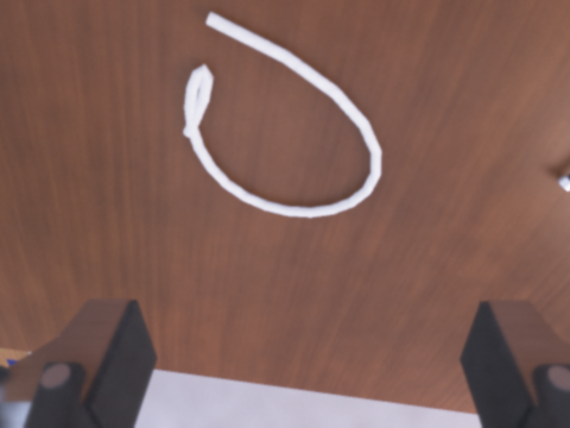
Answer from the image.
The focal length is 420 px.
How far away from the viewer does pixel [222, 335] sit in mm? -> 295 millimetres
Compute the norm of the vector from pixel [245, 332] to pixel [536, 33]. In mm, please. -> 236 millimetres
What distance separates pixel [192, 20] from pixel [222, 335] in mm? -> 206 millimetres
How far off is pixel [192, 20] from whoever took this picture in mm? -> 164 millimetres
